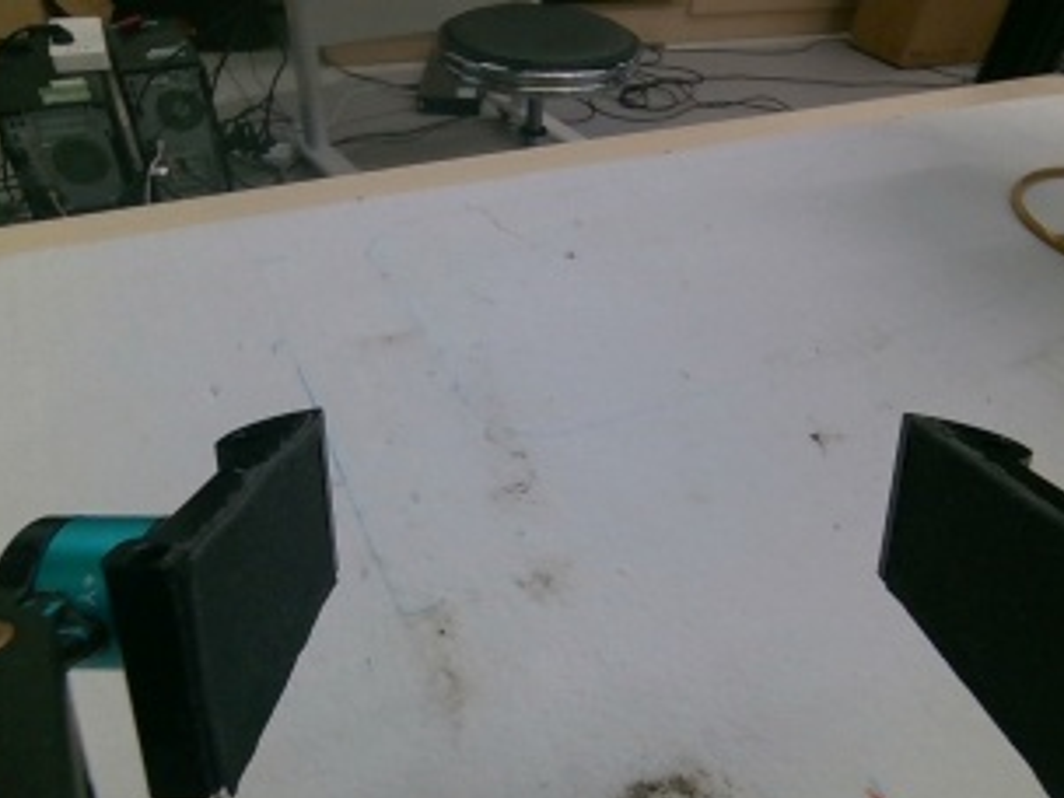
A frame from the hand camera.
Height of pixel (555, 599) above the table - 0.0 centimeters.
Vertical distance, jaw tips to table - 11.7 centimeters.
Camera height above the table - 19.8 centimeters.
